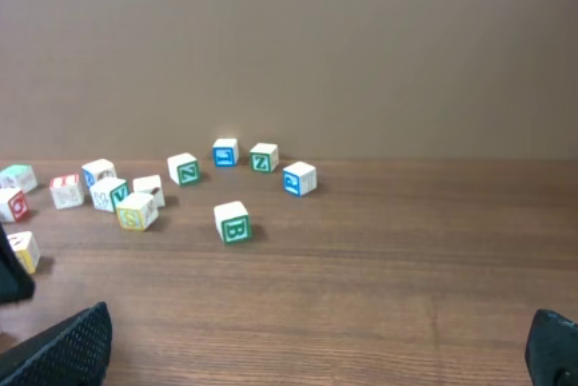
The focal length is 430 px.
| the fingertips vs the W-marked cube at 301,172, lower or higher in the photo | lower |
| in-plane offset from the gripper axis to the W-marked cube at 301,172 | left by 25mm; down by 149mm |
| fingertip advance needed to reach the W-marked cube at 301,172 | 407mm |
